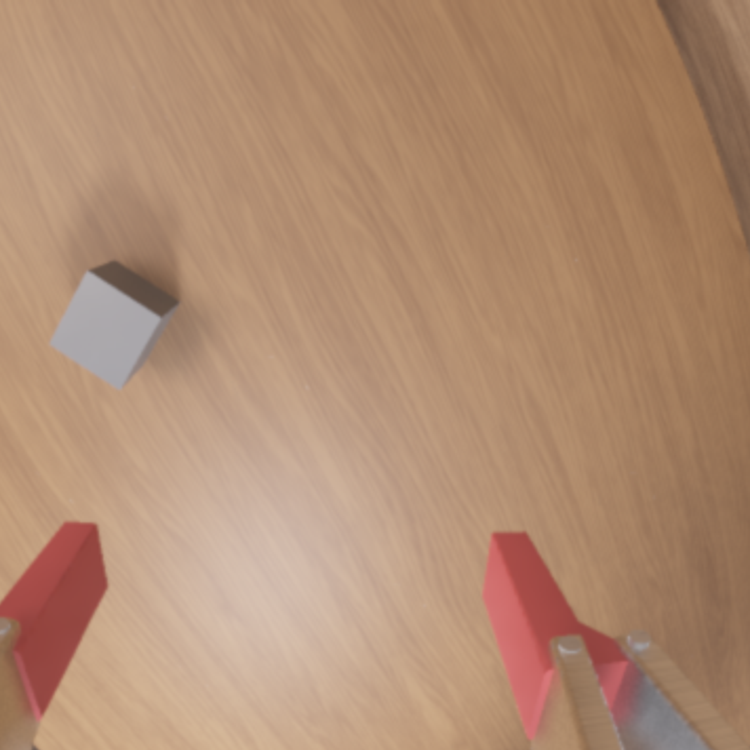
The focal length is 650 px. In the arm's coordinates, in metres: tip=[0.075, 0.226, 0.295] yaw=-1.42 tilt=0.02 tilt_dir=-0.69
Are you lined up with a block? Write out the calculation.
Block: pixel (114, 323)
Spot straight below the gripper: (311, 337)
Error right in the image ≈ -0.107 m
Error up in the image ≈ 0.019 m
Image right, in the arm's axes = (cos(yaw), sin(yaw)) = (cos(-1.42), sin(-1.42)) = (0.150, -0.989)
Image up, in the arm's axes = (-sin(yaw), cos(yaw)) = (0.989, 0.150)
Move = error right · image right + error up · image up = -0.107 · (0.150, -0.989) + 0.019 · (0.989, 0.150) = (0.003, 0.109) m
Target = tip + move = (0.075, 0.226) + (0.003, 0.109) = (0.078, 0.335) m
Distance to move = √(0.003² + 0.109²) = 0.109 m
Lined up (within 0.02 m)? 0.109 ≥ 0.02, so no
